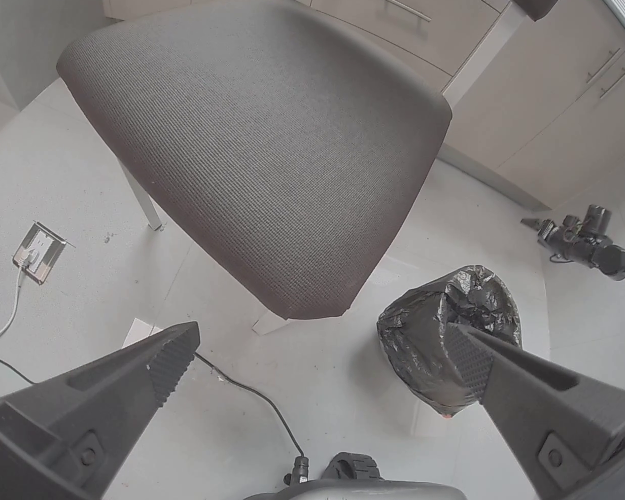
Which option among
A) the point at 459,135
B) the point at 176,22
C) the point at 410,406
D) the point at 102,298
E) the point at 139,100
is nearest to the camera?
the point at 139,100

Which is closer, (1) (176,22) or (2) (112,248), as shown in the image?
(1) (176,22)

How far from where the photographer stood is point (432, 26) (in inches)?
18.86

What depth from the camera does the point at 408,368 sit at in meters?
0.43

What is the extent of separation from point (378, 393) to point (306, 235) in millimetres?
572

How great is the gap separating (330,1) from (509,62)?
52.2 centimetres

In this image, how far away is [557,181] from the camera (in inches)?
30.73

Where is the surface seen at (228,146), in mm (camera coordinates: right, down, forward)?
(-57, -68, 163)

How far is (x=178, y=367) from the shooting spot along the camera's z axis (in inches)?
3.51

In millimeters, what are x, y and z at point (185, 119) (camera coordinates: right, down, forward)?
(-90, -88, 159)

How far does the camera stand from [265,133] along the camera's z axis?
7.00 inches

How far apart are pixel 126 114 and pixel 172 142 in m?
0.05

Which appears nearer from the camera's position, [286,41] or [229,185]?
[229,185]

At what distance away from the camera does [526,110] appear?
59.3cm

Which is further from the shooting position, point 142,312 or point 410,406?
point 410,406

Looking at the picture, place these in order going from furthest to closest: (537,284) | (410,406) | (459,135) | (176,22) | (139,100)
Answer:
(537,284) > (459,135) > (410,406) > (176,22) > (139,100)

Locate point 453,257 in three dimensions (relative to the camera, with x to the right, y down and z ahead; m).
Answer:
(0.452, 0.037, 0.791)

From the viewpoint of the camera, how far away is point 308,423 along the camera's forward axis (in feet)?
1.72

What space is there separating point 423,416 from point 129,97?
810mm

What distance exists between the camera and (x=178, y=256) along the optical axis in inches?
22.03

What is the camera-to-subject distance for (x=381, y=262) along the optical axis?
27.96 inches

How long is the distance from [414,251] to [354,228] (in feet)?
2.10

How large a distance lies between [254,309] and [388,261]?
1.243 ft
